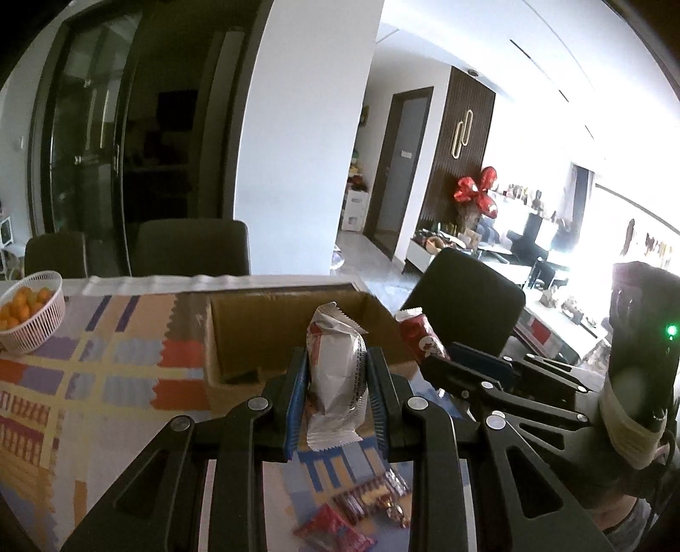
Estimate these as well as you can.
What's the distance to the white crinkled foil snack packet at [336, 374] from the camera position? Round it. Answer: 11 cm, roughly.
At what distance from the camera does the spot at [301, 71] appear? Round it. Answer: Its depth is about 95 cm.
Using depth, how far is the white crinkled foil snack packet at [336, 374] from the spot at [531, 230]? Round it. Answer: About 393 cm apart.
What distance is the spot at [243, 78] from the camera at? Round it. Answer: 89 cm, roughly.
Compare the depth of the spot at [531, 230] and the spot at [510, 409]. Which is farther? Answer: It's the spot at [531, 230].
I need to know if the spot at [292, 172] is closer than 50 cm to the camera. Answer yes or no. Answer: no
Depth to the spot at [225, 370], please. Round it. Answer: Looks like 36 cm.
